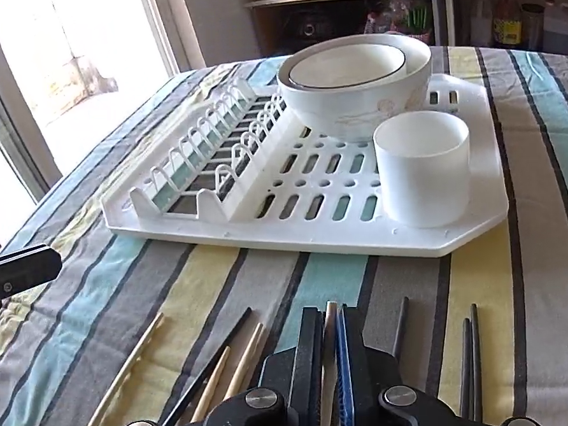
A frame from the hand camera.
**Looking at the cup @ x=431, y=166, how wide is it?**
roughly 0.062 m

